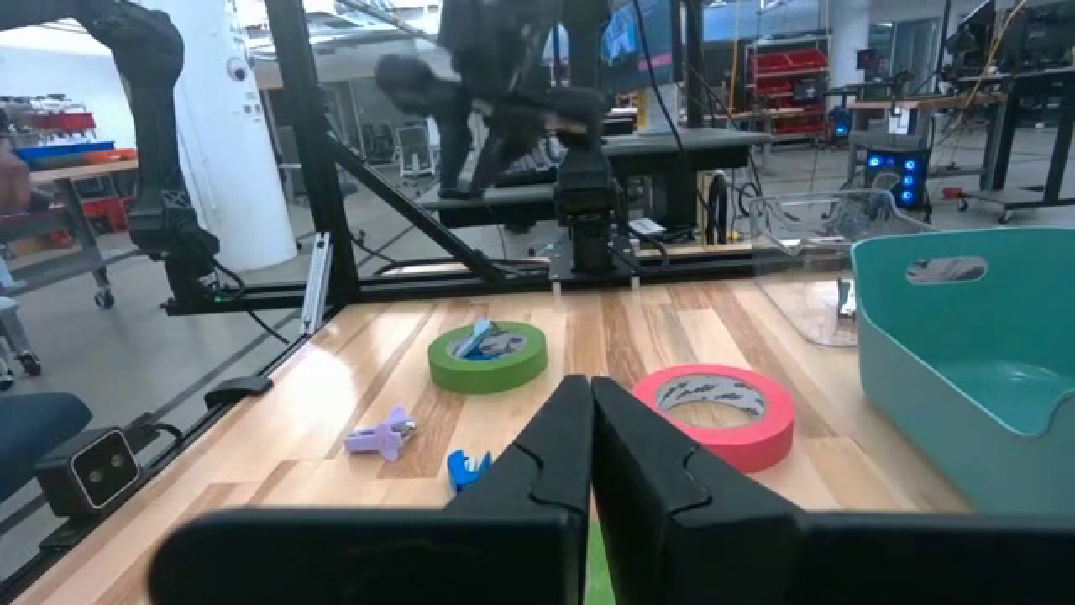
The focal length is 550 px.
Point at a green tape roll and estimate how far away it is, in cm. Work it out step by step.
Position in the image: (467, 377)
Opposite edges: (431, 366), (546, 350)
Size in pixels = sqrt((546 - 431)**2 + (366 - 350)**2) = 116 px
True size ~ 11.1 cm
Depth = focal length * true size / size in pixels = 550 * 11.1 / 116 = 52.6 cm
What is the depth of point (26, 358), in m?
2.651
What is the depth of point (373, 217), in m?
4.448
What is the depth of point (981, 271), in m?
0.443
